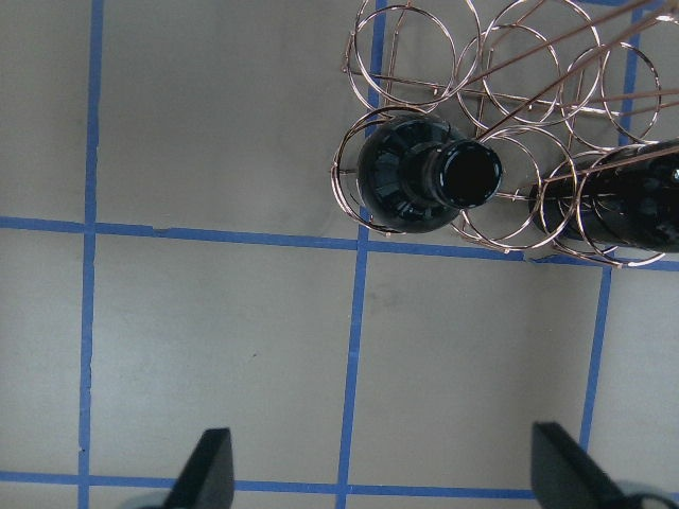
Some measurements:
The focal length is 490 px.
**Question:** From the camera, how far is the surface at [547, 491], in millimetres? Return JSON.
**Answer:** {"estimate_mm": 134}

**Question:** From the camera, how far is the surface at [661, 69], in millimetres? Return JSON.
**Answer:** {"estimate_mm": 454}

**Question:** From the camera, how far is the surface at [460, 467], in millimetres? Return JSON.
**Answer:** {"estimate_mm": 482}

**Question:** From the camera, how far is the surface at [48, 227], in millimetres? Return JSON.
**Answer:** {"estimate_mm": 433}

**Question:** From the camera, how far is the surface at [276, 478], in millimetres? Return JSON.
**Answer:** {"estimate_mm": 472}

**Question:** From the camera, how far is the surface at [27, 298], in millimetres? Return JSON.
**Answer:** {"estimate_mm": 439}

